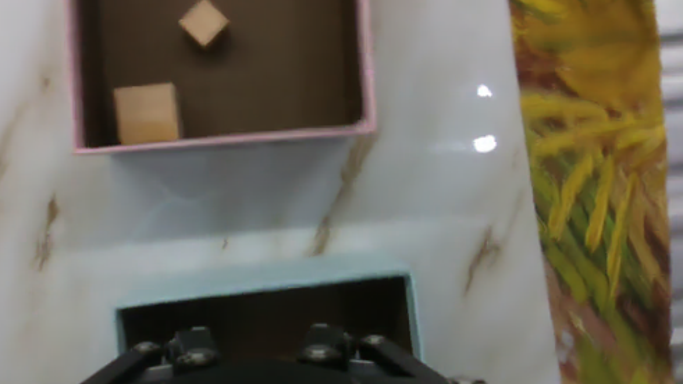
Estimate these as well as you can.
the small pale wooden block at <146, 105> width (real) = 3.2 centimetres
camera-to-small pale wooden block at <146, 105> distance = 33.4 centimetres
